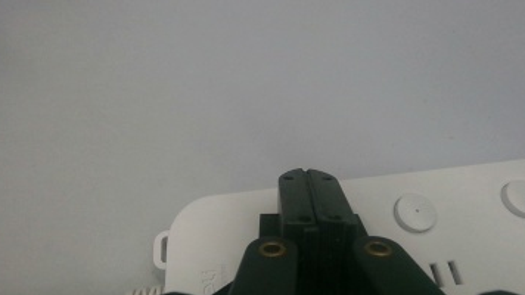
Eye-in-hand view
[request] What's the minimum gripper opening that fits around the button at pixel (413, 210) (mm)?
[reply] 15 millimeters
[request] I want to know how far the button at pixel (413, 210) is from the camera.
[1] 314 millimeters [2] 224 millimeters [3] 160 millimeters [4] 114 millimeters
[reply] 4
